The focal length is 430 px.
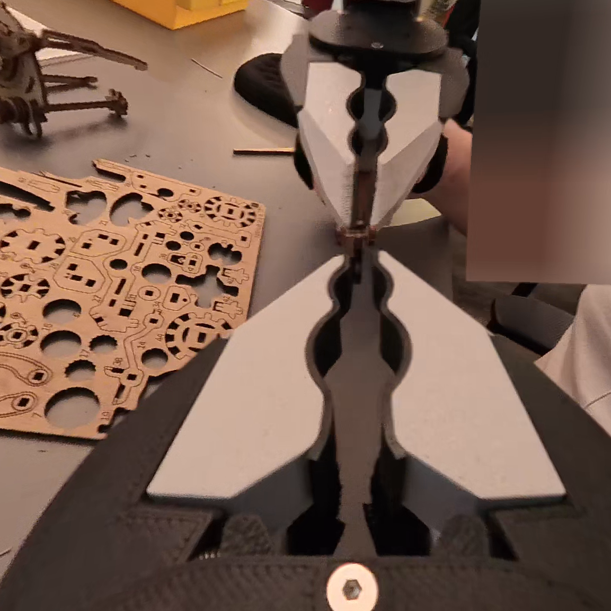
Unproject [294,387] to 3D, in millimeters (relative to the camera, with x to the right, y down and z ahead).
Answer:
(-1, 16, 85)

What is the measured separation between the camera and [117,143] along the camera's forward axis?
286 mm

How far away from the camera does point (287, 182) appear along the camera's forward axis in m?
0.317

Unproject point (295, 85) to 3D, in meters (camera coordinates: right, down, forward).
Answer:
(-0.002, -0.099, 0.192)

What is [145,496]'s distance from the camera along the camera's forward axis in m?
0.070

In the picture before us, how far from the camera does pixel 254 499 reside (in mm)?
68

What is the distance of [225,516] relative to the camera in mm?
66

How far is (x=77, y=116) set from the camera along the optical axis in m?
0.293

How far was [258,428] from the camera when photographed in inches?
3.06

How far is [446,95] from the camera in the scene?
0.185 m

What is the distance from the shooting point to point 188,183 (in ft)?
0.922

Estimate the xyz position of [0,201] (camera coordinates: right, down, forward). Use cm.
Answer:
(-13.8, -4.9, 22.1)
